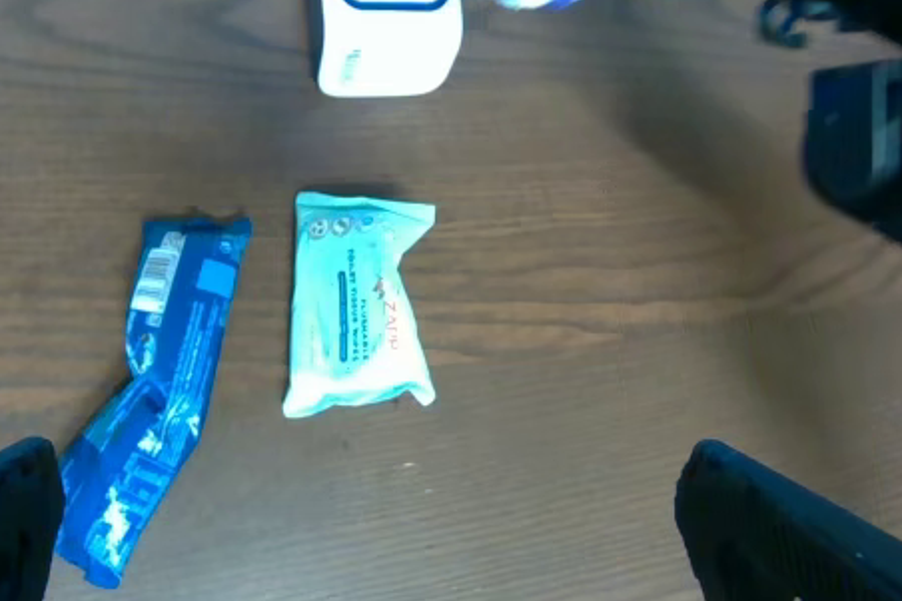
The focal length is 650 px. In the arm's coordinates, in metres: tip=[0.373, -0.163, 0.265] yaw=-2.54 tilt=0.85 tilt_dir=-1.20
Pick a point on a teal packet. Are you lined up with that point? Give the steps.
Teal packet: at (358, 364)
Going straight down, the gripper lands at: (230, 489)
Error right in the picture ≈ 0.059 m
Error up in the picture ≈ 0.063 m
Picture right, in the arm's axes = (cos(yaw), sin(yaw)) = (cos(-2.54), sin(-2.54)) = (-0.824, -0.566)
Picture up, in the arm's axes = (-sin(yaw), cos(yaw)) = (0.566, -0.824)
Move = error right · picture right + error up · picture up = 0.059 · (-0.824, -0.566) + 0.063 · (0.566, -0.824) = (-0.013, -0.085) m
New position = tip + move = (0.373, -0.163) + (-0.013, -0.085) = (0.360, -0.248) m
Distance to move = √((-0.013)² + (-0.085)²) = 0.086 m
Lined up (within 0.02 m)? 0.086 ≥ 0.02, so no
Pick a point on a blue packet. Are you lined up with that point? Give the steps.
Blue packet: at (124, 462)
Going straight down, the gripper lands at: (230, 489)
Error right in the picture ≈ -0.053 m
Error up in the picture ≈ 0.012 m
Picture right, in the arm's axes = (cos(yaw), sin(yaw)) = (cos(-2.54), sin(-2.54)) = (-0.824, -0.566)
Picture up, in the arm's axes = (-sin(yaw), cos(yaw)) = (0.566, -0.824)
Move = error right · picture right + error up · picture up = -0.053 · (-0.824, -0.566) + 0.012 · (0.566, -0.824) = (0.050, 0.020) m
New position = tip + move = (0.373, -0.163) + (0.050, 0.020) = (0.423, -0.143) m
Distance to move = √(0.050² + 0.020²) = 0.054 m
Lined up (within 0.02 m)? 0.054 ≥ 0.02, so no
